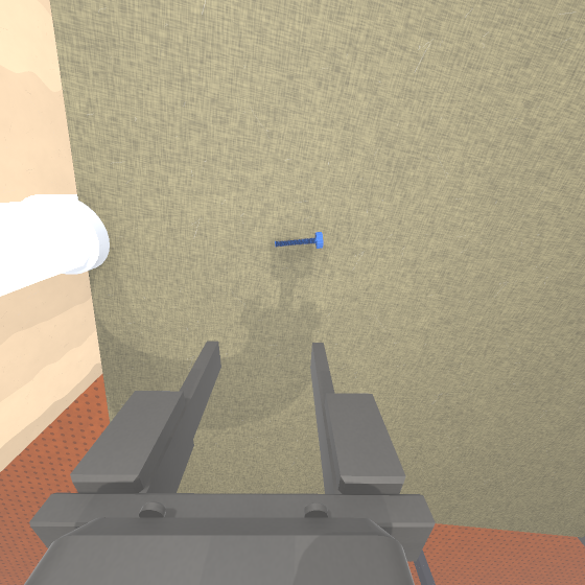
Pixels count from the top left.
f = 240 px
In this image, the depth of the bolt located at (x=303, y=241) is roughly 279 mm.
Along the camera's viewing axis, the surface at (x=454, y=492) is 504 mm out.
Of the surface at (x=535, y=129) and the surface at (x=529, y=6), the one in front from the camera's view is the surface at (x=529, y=6).
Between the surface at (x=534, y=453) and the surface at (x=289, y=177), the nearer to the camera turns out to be the surface at (x=289, y=177).
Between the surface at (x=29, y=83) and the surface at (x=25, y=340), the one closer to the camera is the surface at (x=29, y=83).
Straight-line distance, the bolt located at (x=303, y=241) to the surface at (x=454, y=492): 633 mm.
